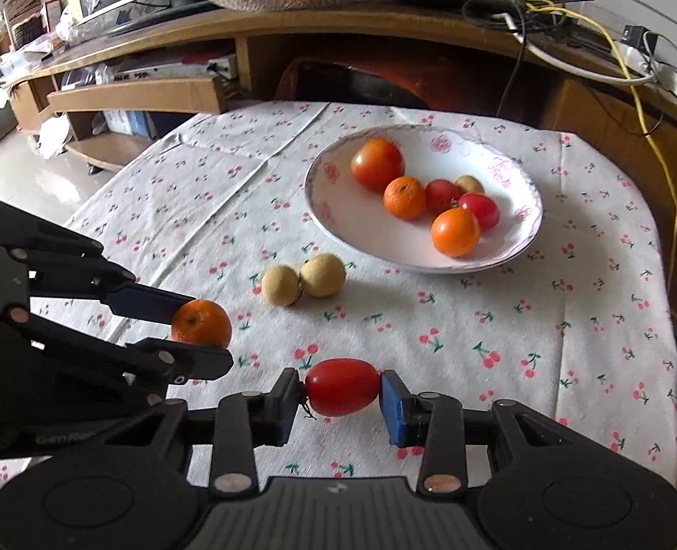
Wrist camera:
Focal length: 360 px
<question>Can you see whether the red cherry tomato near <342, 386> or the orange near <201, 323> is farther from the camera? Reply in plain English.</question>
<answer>In this photo, of the red cherry tomato near <342, 386> and the orange near <201, 323>, the more distant one is the orange.</answer>
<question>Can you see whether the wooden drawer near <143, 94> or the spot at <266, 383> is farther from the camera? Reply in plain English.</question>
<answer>In this photo, of the wooden drawer near <143, 94> and the spot at <266, 383>, the more distant one is the wooden drawer near <143, 94>.</answer>
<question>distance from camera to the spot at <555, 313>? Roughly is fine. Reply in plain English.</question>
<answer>The spot at <555, 313> is at a depth of 21 centimeters.</answer>
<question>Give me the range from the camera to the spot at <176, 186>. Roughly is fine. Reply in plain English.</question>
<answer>From the lens, the spot at <176, 186> is about 33 centimeters away.</answer>
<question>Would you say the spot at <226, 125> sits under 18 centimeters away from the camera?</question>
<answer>No</answer>
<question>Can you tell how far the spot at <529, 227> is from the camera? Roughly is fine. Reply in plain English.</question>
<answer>Seen from the camera, the spot at <529, 227> lies at a depth of 23 centimeters.</answer>
